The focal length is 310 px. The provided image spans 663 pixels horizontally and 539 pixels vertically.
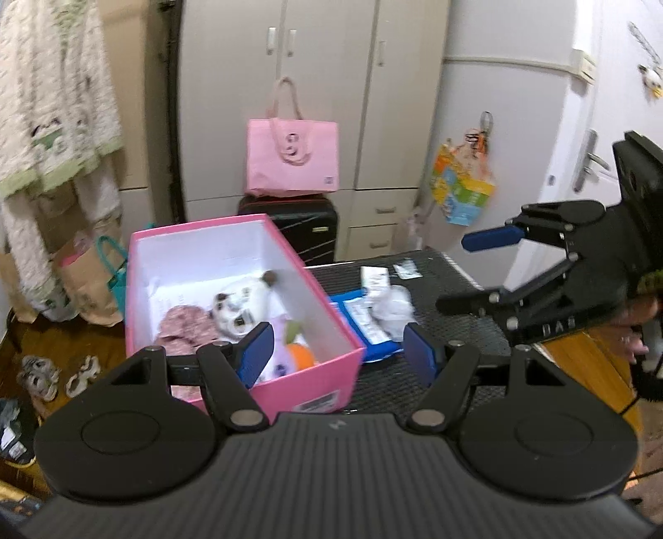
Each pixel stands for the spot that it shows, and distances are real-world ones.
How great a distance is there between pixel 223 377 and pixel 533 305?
15.6cm

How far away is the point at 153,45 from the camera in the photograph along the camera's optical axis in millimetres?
837

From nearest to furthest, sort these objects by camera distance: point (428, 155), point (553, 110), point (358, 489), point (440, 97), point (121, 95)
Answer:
1. point (358, 489)
2. point (553, 110)
3. point (121, 95)
4. point (440, 97)
5. point (428, 155)

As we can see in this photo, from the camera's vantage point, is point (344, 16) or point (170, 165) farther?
point (170, 165)

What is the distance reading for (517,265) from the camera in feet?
2.99

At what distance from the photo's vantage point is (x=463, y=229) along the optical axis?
45.12 inches

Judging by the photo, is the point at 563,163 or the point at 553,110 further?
the point at 563,163

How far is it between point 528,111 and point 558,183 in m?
0.25

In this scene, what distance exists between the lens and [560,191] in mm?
773

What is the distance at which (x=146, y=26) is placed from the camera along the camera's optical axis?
0.72 m

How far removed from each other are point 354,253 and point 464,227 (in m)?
0.56

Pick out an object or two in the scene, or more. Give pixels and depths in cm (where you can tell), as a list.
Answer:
- pink box (315, 384): 25.2 cm
- blue-and-white packet (365, 324): 41.6 cm
- table (435, 290)
- floral cloth (185, 328): 30.2 cm
- white plush (238, 311): 34.5 cm

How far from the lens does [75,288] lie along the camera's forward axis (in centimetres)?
78.1

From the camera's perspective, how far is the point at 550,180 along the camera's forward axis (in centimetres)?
74.5

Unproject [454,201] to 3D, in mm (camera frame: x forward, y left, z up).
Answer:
(1020, -421, 195)

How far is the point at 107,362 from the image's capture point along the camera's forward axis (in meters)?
0.93

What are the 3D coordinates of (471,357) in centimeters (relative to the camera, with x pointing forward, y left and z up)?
(9.1, -4.5, -3.3)

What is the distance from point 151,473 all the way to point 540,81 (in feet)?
3.56
